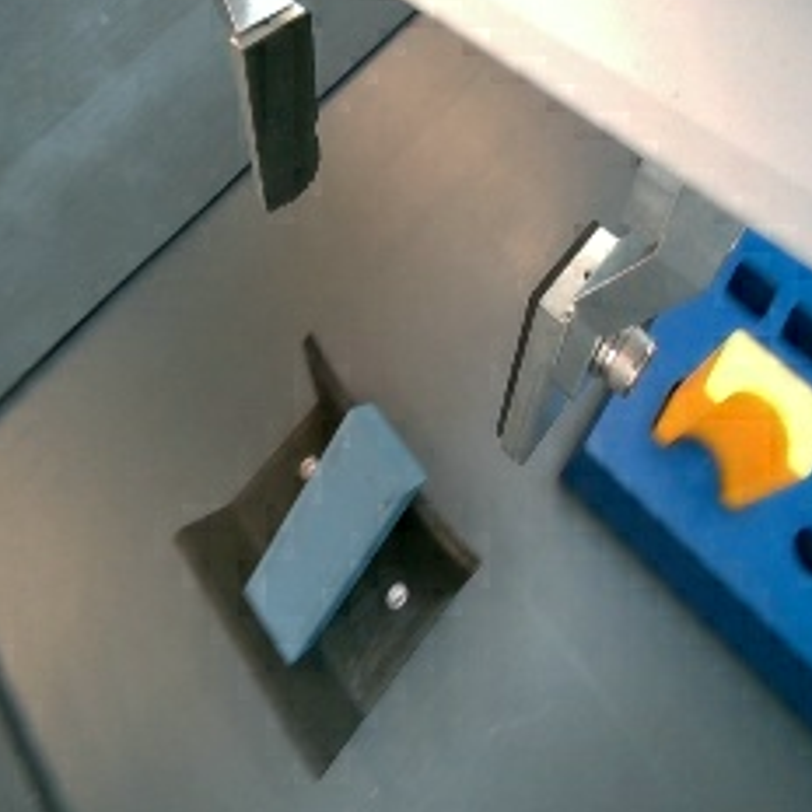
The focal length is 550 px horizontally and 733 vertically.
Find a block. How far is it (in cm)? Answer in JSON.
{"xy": [365, 477], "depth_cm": 25.3}
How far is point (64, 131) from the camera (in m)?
0.341
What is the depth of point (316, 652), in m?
0.299
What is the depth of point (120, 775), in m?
0.295
